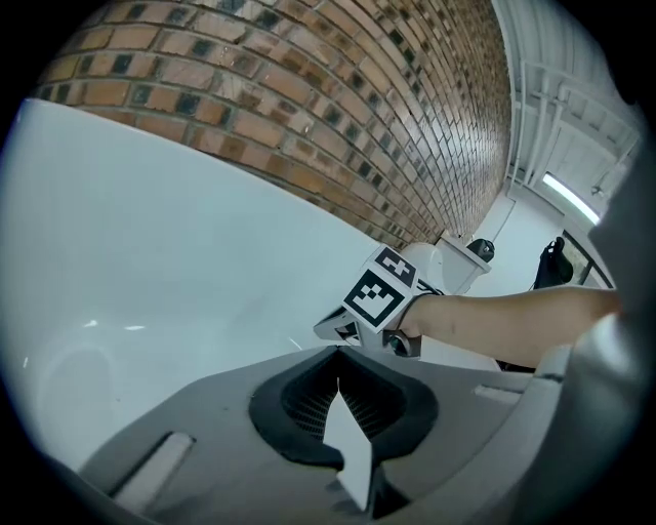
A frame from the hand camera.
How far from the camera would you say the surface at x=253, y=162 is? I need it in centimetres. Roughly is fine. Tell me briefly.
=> The surface at x=253, y=162 sits 29 cm from the camera.
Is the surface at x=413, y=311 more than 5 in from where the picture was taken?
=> yes
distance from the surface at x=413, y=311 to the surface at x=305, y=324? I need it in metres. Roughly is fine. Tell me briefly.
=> Straight-line distance, the surface at x=413, y=311 to the surface at x=305, y=324: 0.38 m.
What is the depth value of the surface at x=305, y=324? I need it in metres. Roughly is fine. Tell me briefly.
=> Seen from the camera, the surface at x=305, y=324 lies at a depth of 0.49 m.
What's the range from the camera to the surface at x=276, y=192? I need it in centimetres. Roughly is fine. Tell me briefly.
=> Looking through the camera, the surface at x=276, y=192 is about 31 cm away.
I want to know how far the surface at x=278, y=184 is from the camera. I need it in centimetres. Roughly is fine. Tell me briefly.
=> The estimated depth of the surface at x=278, y=184 from the camera is 35 cm.
